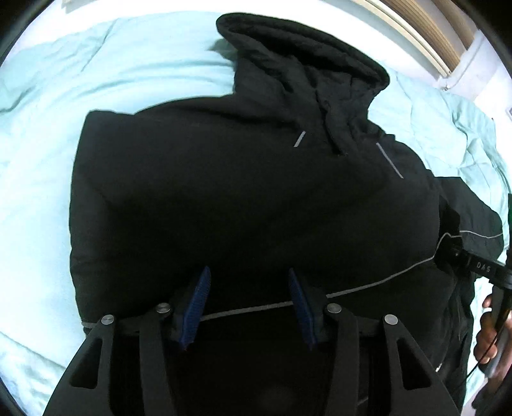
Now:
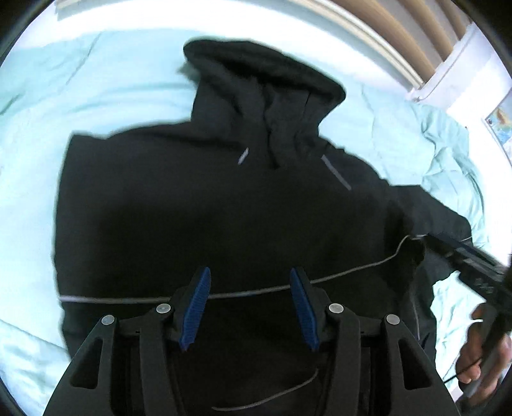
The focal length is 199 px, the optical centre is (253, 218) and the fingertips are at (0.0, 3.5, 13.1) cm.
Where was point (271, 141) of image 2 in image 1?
[327, 123]
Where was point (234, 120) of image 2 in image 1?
[285, 97]
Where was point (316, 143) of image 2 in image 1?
[369, 128]
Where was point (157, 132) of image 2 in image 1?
[198, 106]
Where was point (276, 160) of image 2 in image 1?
[336, 144]
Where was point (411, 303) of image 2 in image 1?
[455, 302]
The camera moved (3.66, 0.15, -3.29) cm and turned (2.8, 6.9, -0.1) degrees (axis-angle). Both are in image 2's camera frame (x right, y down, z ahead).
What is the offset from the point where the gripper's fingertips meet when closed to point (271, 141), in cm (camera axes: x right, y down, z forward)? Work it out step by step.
In image 1: (327, 123)
Lens distortion: too large to triangulate
Depth ≈ 24.4 cm
Right of the camera ≈ 2.2 cm
Down from the camera ≈ -9.9 cm
Offset = (right, down, depth) − fingertips = (2.2, -9.9, 24.4) − (0.0, 3.5, 13.1) = (2.2, -13.4, 11.3) cm
Between the fingers? no
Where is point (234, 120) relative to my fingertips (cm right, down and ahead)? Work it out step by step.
In image 1: (285, 97)
Lens distortion: too large to triangulate
Depth ≈ 23.1 cm
Right of the camera ≈ -2.5 cm
Down from the camera ≈ -12.5 cm
Offset = (right, down, depth) − fingertips = (-2.5, -12.5, 23.1) − (0.0, 3.5, 13.1) = (-2.5, -16.0, 10.0) cm
Between the fingers? no
